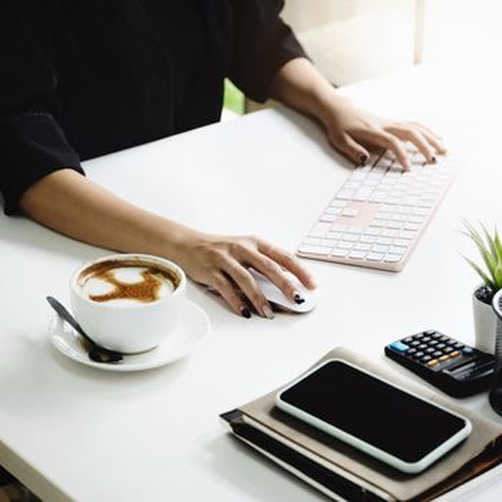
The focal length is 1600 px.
**Can u tell how long the white saucer located at x=142, y=360 is
Report lengths in m. Format: JSON**
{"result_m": 0.13}

**Jaw opening for the white coffee cup located at x=128, y=300? Report lengths in m. Format: JSON**
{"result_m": 0.10}

**I want to know how far the white keyboard located at x=379, y=212 is from the camera. Report lengths in m. Format: JSON**
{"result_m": 1.67}

